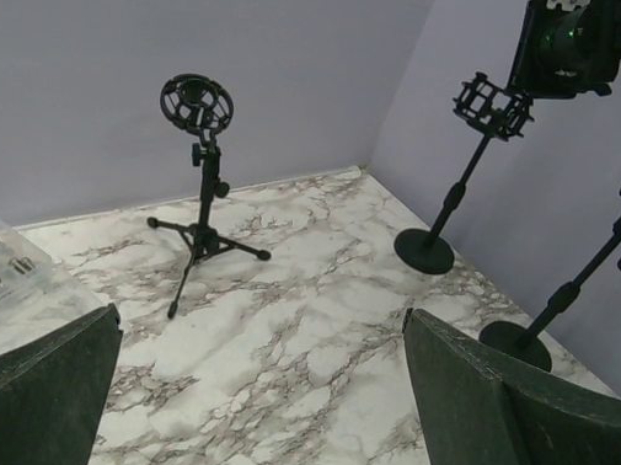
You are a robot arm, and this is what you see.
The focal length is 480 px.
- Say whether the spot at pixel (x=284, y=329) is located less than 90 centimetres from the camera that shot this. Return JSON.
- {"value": true}
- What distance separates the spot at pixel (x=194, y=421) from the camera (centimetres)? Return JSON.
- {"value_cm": 51.8}
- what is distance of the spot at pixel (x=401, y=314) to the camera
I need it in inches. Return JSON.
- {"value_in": 29.2}
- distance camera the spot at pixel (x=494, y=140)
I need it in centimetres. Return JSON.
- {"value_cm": 86.0}
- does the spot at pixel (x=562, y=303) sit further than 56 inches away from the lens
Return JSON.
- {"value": false}
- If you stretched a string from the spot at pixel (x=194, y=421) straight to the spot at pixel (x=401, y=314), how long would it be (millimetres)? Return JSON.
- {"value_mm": 359}
